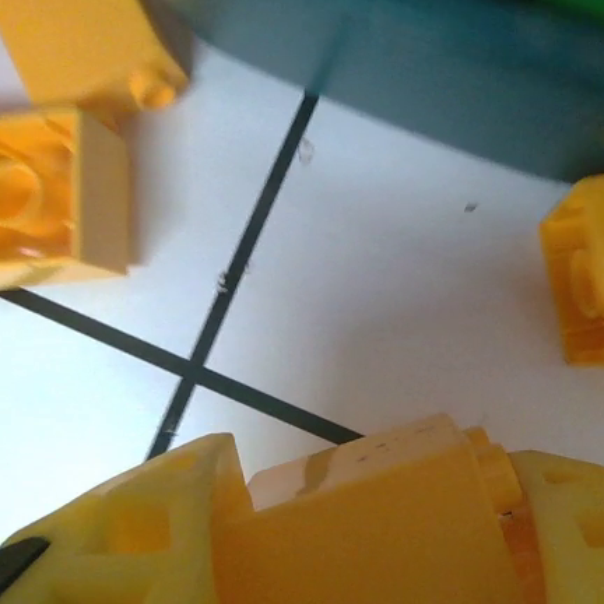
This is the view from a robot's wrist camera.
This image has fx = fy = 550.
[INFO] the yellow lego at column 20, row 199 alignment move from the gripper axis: left 0.073 m and up 0.036 m
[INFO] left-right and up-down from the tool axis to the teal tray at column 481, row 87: right 0.013 m and up 0.062 m
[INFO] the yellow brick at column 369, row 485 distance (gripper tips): 0.027 m
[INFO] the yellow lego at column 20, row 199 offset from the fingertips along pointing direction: 0.038 m
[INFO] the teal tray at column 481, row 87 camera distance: 0.075 m
